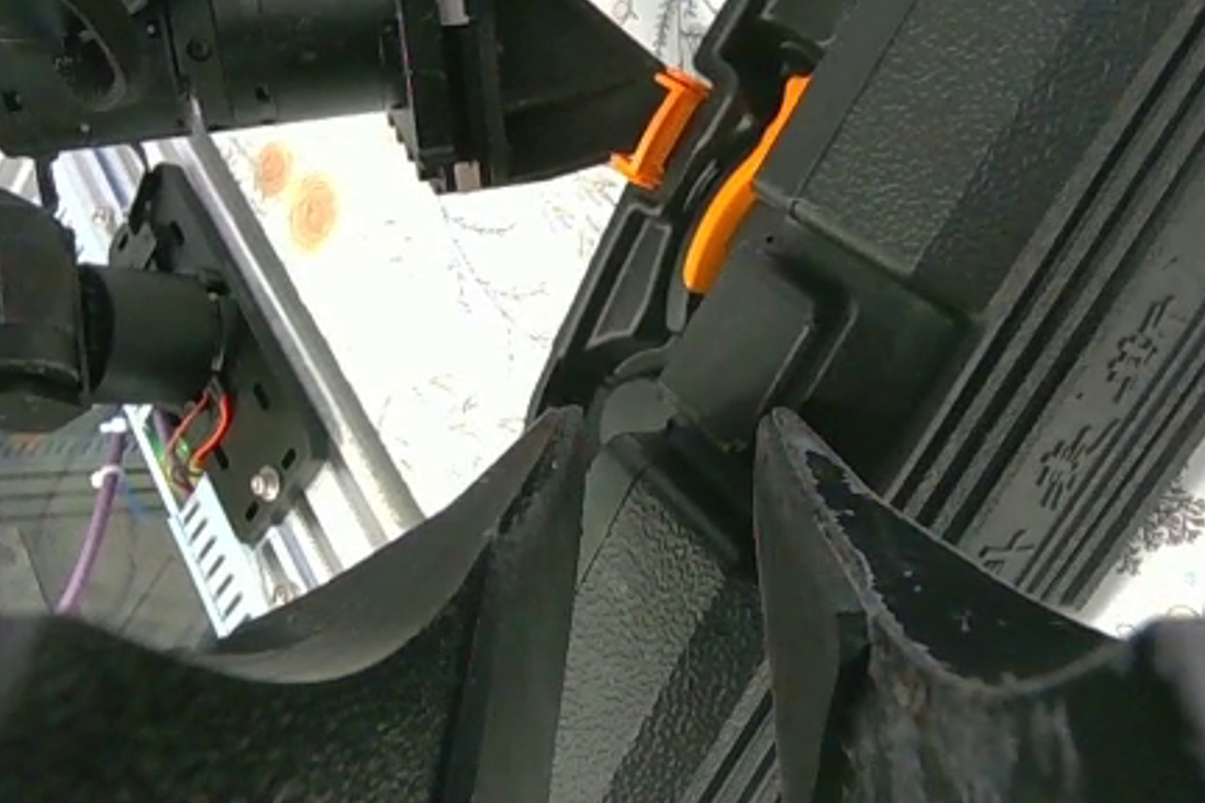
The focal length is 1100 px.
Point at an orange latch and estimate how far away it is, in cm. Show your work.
Pixel: (642, 168)
Edges: (631, 182), (688, 73)
Span in the image = sqrt((688 - 631)**2 + (182 - 73)**2) = 123 px
Actual span ~ 3.8 cm
Depth = focal length * actual span / span in the image = 1100 * 3.8 / 123 = 34.0 cm
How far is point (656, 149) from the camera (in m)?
0.34
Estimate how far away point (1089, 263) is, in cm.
15.2
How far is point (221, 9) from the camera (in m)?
0.27
